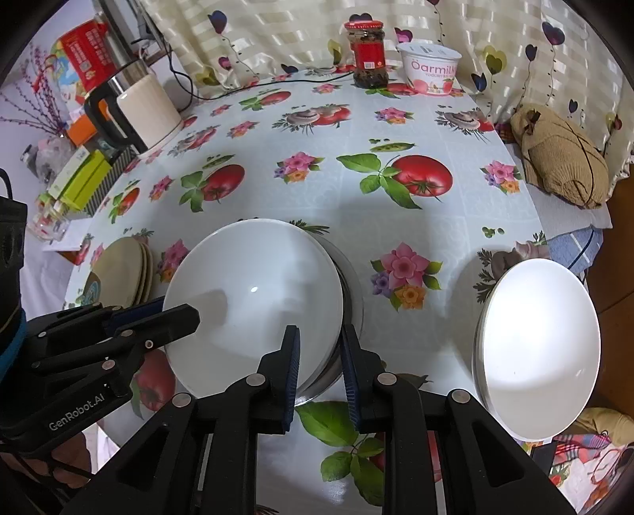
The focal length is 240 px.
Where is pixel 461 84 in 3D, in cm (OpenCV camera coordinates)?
(31.3, -39.9, 34.0)

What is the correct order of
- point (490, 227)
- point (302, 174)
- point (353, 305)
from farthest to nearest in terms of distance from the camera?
point (302, 174) > point (490, 227) > point (353, 305)

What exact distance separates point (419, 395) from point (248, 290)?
0.133 metres

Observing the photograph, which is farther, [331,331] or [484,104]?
[484,104]

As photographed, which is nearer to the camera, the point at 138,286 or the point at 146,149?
the point at 138,286

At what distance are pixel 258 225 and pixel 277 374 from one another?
3.78 inches

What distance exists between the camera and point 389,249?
19.8 cm

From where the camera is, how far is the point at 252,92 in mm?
447

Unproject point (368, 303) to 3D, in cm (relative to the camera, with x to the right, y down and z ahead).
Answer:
(4.0, 2.6, 18.2)

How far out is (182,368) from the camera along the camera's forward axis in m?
0.125

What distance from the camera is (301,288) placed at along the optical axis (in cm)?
15.8

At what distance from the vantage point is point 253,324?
0.546 ft

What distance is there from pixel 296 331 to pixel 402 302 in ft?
0.321

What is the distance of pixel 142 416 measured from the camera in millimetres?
173

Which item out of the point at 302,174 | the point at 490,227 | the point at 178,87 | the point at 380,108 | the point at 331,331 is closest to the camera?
the point at 331,331

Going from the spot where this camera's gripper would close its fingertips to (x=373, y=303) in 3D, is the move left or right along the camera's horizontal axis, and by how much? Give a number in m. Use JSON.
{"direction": "right", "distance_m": 0.042}

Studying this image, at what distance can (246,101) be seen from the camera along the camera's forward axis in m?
0.422

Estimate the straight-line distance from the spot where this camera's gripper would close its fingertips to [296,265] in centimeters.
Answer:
4.8

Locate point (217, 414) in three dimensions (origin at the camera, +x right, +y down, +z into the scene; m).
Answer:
(-0.032, 0.046, 0.063)

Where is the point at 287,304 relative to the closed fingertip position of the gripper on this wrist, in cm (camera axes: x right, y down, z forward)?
(-2.1, -1.3, 3.6)

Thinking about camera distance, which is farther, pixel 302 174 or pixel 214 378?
pixel 302 174

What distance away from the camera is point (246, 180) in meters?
0.279

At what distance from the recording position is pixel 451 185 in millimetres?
214

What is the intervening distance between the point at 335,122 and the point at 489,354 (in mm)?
333

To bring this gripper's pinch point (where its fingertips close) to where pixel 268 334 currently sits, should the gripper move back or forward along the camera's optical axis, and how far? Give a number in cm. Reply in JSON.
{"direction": "forward", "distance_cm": 3.5}

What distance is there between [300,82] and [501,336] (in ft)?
1.831

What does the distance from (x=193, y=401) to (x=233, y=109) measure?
0.541 meters
